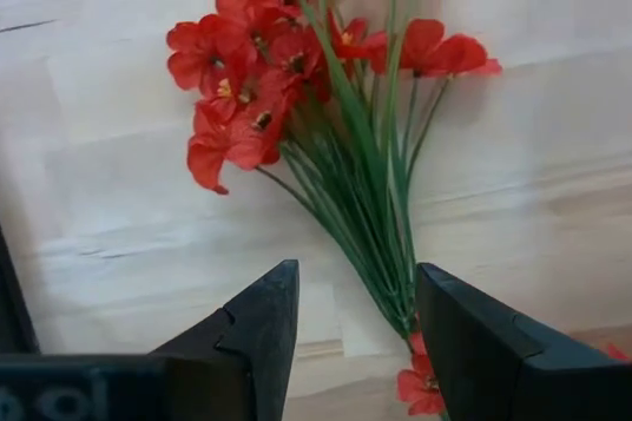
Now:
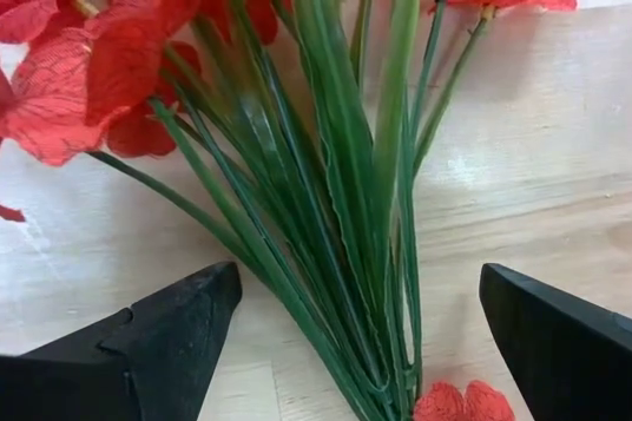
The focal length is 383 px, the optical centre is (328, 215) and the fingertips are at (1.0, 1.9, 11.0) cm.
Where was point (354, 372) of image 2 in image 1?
[378, 284]
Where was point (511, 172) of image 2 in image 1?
[476, 168]
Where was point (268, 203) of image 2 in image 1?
[330, 189]
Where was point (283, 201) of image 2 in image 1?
[338, 187]
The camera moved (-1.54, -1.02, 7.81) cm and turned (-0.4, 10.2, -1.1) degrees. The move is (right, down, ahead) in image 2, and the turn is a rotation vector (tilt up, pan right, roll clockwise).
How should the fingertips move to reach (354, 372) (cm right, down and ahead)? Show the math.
Same point in image 1: (378, 284)
Lens distortion: small
Without the rotation = (378, 284) rotated by (0.4, -10.2, 1.1) degrees = (308, 281)
Disparity in y = 281 - 372 = -91 px
Pixels from centre = 281 - 215 = 66 px
Depth = (focal length * move down - pixels from centre * move ahead) / disparity = (383 * (-1.02) - 66 * 7.81) / (-91) = (-390.66 - 515.46) / (-91) = -906.12 / (-91) = 10.0 cm
Right of the camera = (x - centre x) * depth / focal length = (354 - 328) * 10.0 / 383 = 0.7 cm
Down from the camera = (y - centre y) * depth / focal length = (372 - 215) * 10.0 / 383 = 4.1 cm
From the fingertips = (right, down, depth) - fingertips = (0.7, 4.1, 10.0) - (1.0, 1.9, 11.0) = (-0.3, 2.2, -1.0) cm
Between the fingers? maybe
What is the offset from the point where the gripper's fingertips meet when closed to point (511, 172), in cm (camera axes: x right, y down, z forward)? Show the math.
Same point in image 1: (476, 168)
Lens distortion: small
Without the rotation = (476, 168) rotated by (0.4, -10.2, 1.1) degrees = (403, 170)
Disparity in x = 403 - 511 = -108 px
Pixels from centre = 403 - 328 = 75 px
Depth = (focal length * move right - pixels from centre * move ahead) / disparity = (383 * (-1.54) - 75 * 7.81) / (-108) = (-589.82 - 585.75) / (-108) = -1175.57 / (-108) = 10.9 cm
Right of the camera = (x - centre x) * depth / focal length = (511 - 328) * 10.9 / 383 = 5.2 cm
Down from the camera = (y - centre y) * depth / focal length = (172 - 215) * 10.9 / 383 = -1.2 cm
From the fingertips = (right, down, depth) - fingertips = (5.2, -1.2, 10.9) - (1.0, 1.9, 11.0) = (4.2, -3.1, -0.1) cm
Between the fingers? no
